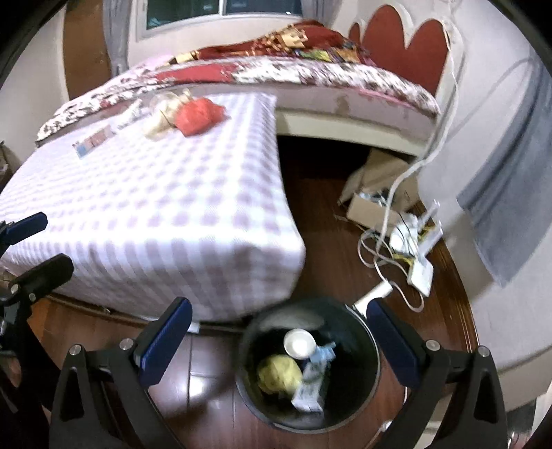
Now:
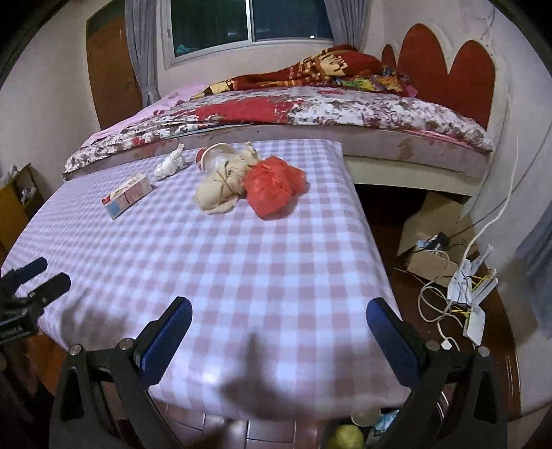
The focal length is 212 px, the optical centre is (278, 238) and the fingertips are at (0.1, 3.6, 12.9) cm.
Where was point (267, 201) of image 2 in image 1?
[190, 123]
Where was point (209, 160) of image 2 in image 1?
[157, 104]
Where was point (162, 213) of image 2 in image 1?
[117, 147]
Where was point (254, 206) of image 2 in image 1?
[181, 127]
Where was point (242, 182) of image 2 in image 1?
[176, 115]
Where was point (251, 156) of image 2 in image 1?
[186, 98]
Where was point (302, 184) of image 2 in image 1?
[220, 114]
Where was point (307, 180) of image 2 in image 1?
[228, 114]
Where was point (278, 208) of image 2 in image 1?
[198, 128]
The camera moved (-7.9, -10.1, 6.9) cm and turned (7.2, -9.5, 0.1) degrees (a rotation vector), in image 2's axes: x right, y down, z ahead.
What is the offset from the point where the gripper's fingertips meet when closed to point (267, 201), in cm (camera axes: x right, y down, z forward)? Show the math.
In image 1: (190, 123)
Lens distortion: too large to triangulate
Depth ~ 25.0 cm
Right of the camera = (x - centre x) * depth / focal length = (267 - 278) * 25.0 / 212 = -1.3 cm
Down from the camera = (y - centre y) * depth / focal length = (201 - 238) * 25.0 / 212 = -4.4 cm
From the fingertips = (right, down, depth) - fingertips = (-1.3, -4.4, 25.0) - (0.1, 3.6, 12.9) = (-1.4, -8.0, 12.1) cm
If I closed now, would that point be between the fingertips? no
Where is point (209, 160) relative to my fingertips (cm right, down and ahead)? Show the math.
In image 1: (157, 104)
Lens distortion: too large to triangulate
Depth ~ 31.1 cm
Right of the camera ~ -11.0 cm
Down from the camera ~ -12.5 cm
From the fingertips = (right, down, depth) - fingertips = (-11.0, -12.5, 31.1) - (0.1, 3.6, 12.9) = (-11.1, -16.1, 18.2) cm
If I closed now, would that point be between the fingertips? no
